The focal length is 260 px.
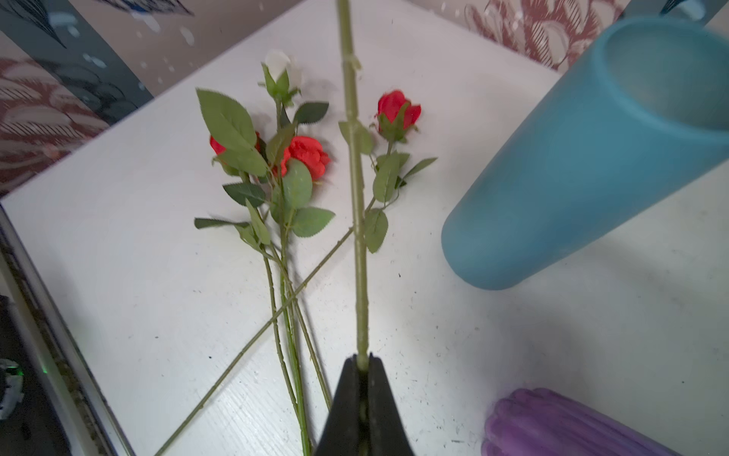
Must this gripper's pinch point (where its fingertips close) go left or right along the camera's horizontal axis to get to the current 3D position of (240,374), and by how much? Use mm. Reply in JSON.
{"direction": "left", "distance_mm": 124}

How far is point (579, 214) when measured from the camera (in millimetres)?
142

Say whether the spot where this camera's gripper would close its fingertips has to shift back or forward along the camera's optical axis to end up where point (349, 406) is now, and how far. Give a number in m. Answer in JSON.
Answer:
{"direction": "back", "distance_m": 0.025}

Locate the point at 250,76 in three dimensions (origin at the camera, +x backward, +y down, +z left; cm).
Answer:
(-43.8, -23.7, 19.3)

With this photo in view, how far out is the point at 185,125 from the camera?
39.8cm

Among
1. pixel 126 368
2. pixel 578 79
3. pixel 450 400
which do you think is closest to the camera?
pixel 578 79

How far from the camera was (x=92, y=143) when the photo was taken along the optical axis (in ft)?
1.276

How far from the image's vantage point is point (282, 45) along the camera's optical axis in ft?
1.536

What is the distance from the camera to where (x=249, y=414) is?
24.6 cm

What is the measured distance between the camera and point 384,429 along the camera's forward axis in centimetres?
6.2

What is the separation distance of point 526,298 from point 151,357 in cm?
40.6

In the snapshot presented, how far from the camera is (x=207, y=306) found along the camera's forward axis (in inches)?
11.32

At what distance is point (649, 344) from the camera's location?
0.849 ft

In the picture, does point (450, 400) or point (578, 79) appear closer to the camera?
point (578, 79)

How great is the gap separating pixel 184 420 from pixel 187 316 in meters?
0.093

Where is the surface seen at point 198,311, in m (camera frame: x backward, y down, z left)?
(-0.286, 0.091, 0.185)

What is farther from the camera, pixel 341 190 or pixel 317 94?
pixel 317 94

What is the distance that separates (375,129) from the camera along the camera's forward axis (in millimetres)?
380

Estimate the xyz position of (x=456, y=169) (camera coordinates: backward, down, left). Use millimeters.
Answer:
(-348, -69, -126)

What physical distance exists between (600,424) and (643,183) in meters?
0.144

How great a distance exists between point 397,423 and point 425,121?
0.383m

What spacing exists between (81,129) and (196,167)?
258 mm

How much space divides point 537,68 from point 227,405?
61.3cm

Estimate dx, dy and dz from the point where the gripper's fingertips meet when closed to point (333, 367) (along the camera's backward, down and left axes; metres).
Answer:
(-0.165, 0.086, 0.029)

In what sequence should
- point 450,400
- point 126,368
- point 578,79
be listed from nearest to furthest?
point 578,79 → point 450,400 → point 126,368

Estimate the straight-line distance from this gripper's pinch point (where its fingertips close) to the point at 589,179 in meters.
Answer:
0.136
